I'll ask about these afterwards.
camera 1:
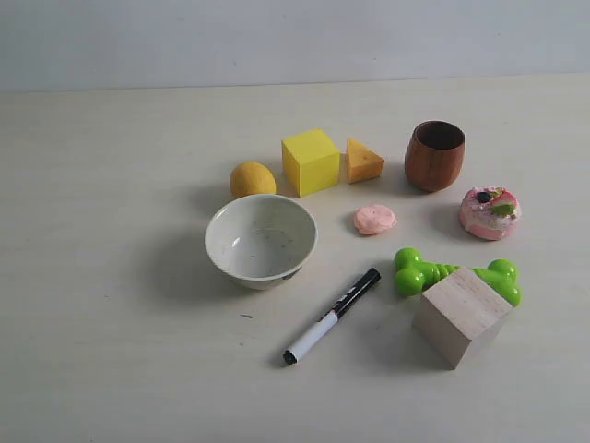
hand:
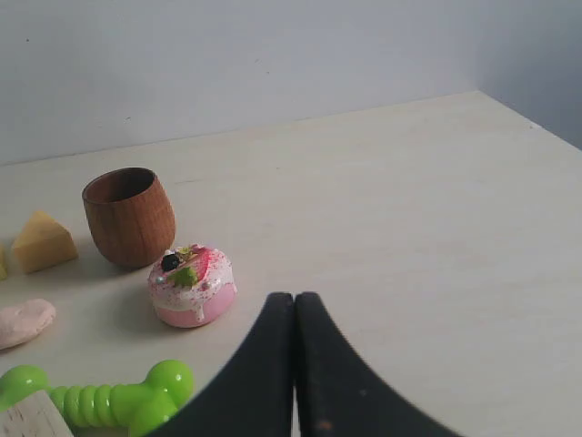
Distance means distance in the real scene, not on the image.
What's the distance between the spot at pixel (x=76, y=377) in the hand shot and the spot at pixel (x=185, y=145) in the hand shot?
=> Measured point to point, the spot at pixel (x=76, y=377) in the hand shot and the spot at pixel (x=185, y=145) in the hand shot are 39.3 cm apart.
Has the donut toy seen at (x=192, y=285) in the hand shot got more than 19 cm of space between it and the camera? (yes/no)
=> yes
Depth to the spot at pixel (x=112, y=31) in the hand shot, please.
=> The depth at the spot at pixel (x=112, y=31) in the hand shot is 58.8 cm.
